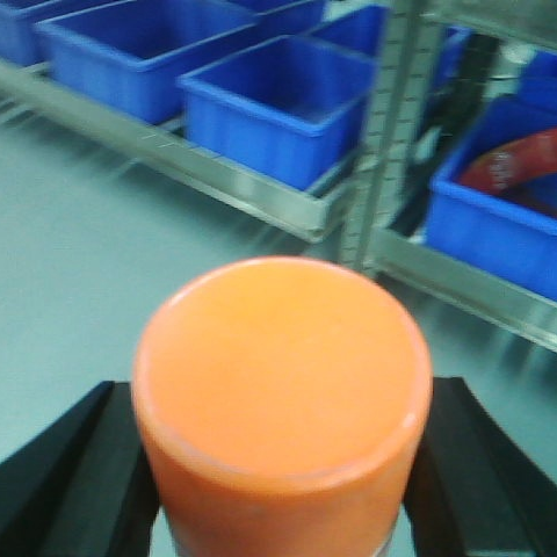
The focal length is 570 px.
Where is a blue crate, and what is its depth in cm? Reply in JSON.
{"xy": [294, 89], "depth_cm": 170.9}
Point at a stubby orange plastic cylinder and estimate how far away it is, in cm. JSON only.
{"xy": [283, 376], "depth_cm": 9.8}
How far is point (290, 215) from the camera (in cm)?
135.1
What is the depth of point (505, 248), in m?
1.15
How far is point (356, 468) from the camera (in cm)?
8.5
